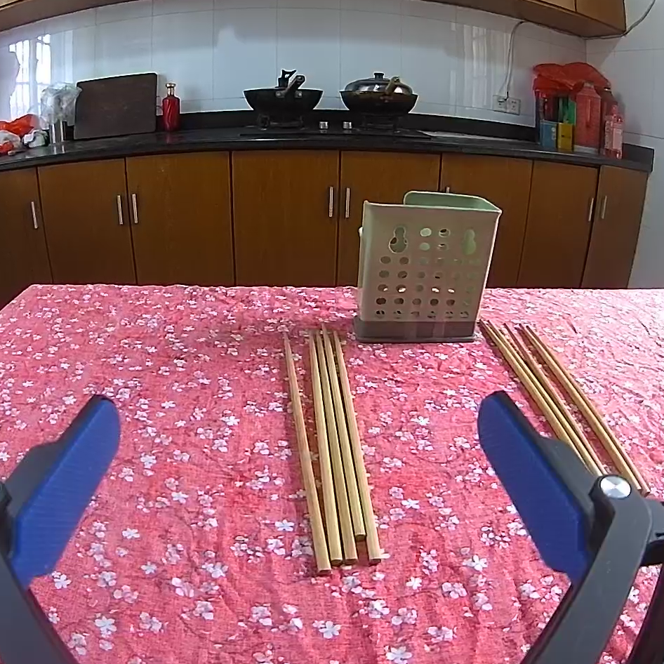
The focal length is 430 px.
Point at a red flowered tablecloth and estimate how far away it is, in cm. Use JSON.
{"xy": [177, 383], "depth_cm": 35.5}
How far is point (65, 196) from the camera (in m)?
1.404
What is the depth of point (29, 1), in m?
1.296
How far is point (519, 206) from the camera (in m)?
1.558
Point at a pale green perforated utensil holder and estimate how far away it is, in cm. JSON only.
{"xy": [423, 267], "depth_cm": 39.7}
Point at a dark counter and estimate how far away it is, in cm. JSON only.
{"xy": [304, 141], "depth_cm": 141.9}
